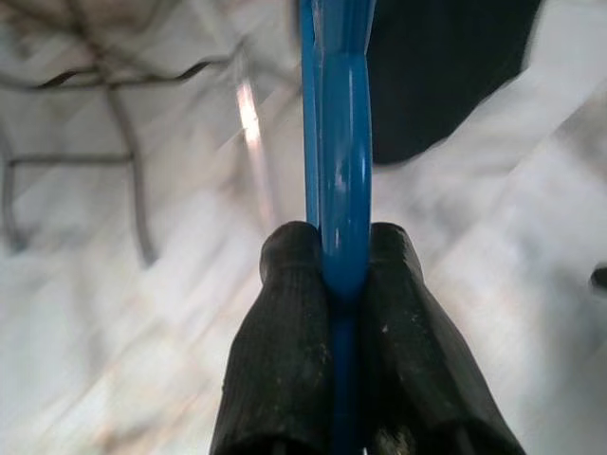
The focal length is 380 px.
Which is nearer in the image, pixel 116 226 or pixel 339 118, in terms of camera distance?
pixel 339 118

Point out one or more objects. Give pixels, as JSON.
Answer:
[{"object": "blue hanger", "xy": [336, 142]}]

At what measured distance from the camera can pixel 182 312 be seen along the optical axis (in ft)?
2.46

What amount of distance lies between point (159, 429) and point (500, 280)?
65.9 centimetres

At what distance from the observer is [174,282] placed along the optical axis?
0.78 meters

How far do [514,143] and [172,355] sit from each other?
823 mm

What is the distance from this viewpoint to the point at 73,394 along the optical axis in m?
0.73

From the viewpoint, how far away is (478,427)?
0.06 metres

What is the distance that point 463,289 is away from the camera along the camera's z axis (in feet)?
2.22

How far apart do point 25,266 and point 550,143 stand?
119.2 cm

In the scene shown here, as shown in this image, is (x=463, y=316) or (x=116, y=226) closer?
(x=463, y=316)

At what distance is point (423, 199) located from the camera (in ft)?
2.54

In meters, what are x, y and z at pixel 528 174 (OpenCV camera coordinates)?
(0.462, -0.113, 0.769)

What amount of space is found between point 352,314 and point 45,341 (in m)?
0.93

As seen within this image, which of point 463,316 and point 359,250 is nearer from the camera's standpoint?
point 359,250

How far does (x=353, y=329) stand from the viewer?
6.9 cm

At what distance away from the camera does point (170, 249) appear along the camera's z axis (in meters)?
0.81

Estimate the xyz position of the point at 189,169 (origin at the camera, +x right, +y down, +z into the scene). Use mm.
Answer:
(-264, -142, 884)
